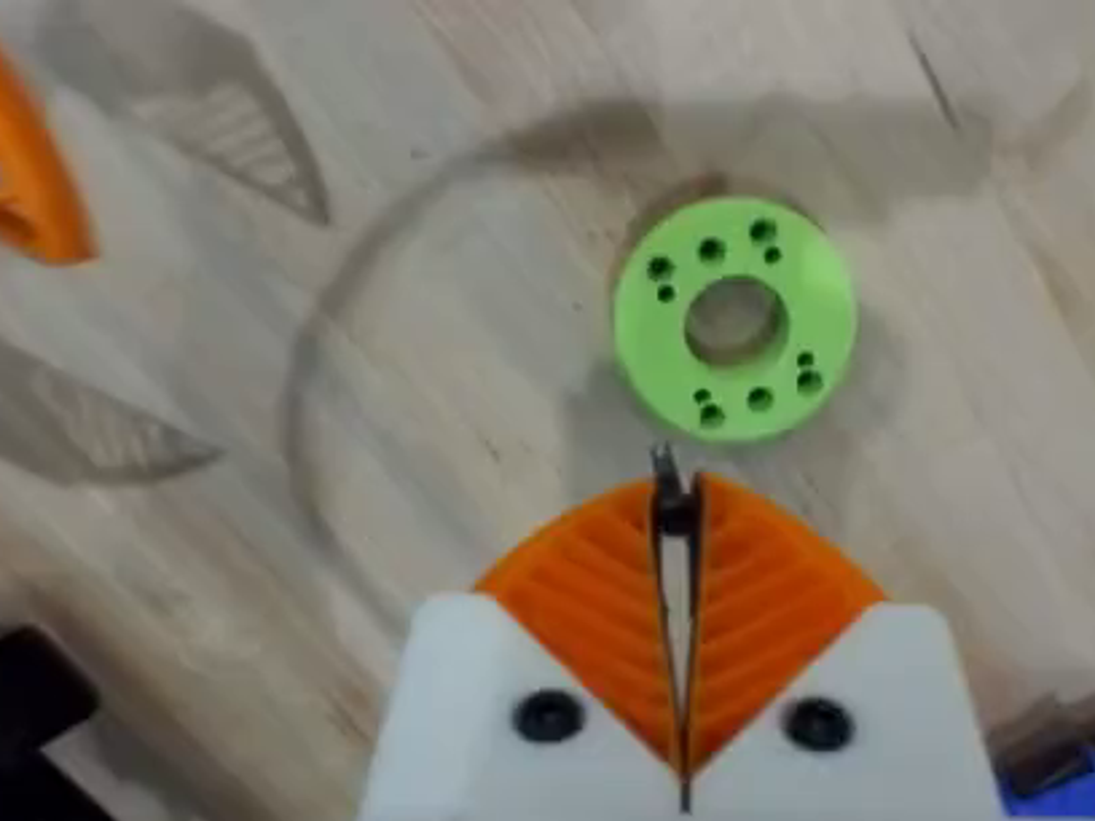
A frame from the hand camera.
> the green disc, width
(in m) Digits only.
0.09
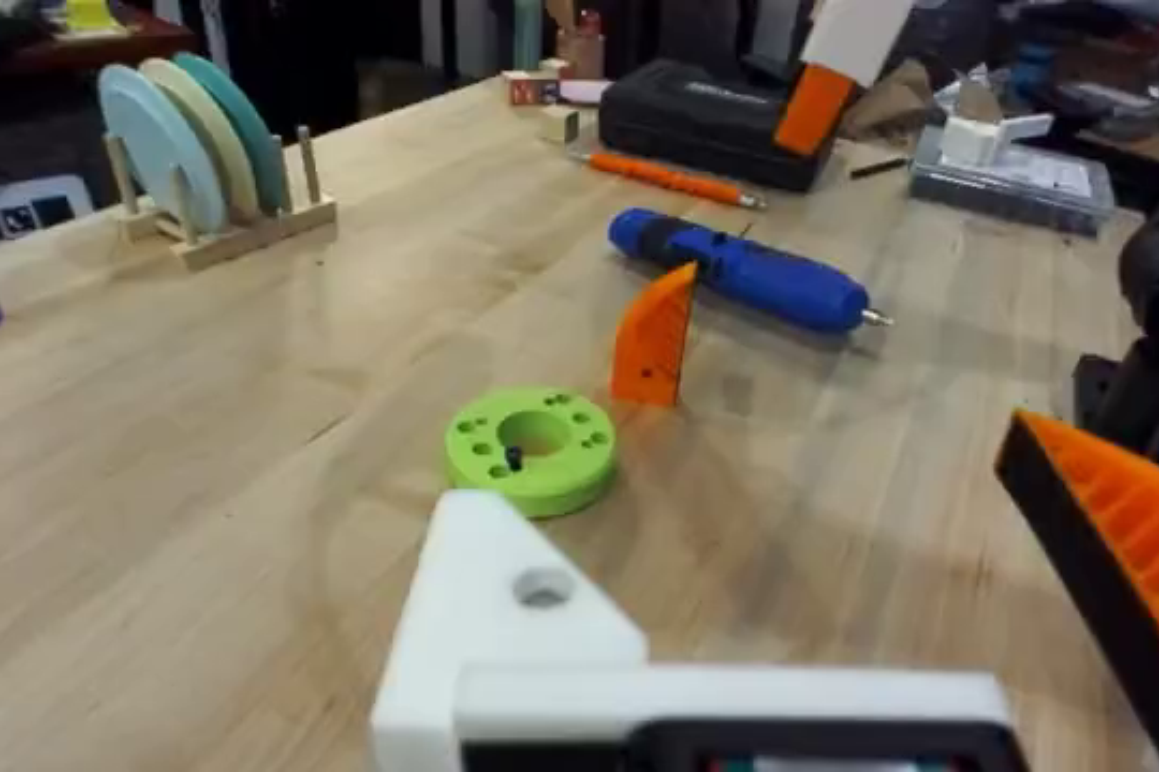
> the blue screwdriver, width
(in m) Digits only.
0.04
